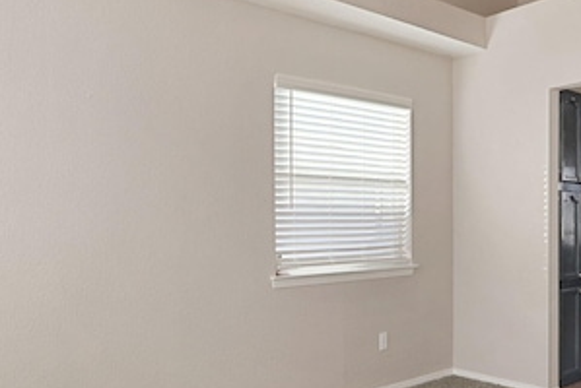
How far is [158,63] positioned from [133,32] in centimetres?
20

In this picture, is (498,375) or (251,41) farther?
(498,375)

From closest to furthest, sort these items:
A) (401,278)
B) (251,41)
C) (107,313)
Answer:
1. (107,313)
2. (251,41)
3. (401,278)

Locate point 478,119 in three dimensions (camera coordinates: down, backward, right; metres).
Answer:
(-0.56, -4.73, 1.42)

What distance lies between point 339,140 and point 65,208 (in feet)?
6.12

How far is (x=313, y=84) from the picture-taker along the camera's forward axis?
3.96 metres

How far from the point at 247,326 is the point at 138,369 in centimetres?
70

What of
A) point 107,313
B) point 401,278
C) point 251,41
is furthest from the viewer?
point 401,278

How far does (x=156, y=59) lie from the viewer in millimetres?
3290

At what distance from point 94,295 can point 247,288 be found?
0.92 m

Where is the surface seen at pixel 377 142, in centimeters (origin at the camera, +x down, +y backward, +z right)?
(-35, -438, 61)

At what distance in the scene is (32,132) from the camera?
9.45ft

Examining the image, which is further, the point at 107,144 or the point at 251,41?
the point at 251,41

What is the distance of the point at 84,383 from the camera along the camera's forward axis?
9.85ft

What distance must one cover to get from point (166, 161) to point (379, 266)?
5.78 ft

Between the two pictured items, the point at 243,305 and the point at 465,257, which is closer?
the point at 243,305

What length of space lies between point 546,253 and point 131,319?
9.32 ft

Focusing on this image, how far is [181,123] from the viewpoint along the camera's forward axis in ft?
11.1

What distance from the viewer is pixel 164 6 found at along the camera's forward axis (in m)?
3.32

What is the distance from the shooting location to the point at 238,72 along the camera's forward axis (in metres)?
3.62

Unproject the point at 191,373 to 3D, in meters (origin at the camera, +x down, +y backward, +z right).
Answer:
(0.98, -3.37, -0.54)

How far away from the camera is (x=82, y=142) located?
9.94ft

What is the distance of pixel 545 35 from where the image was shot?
4347mm
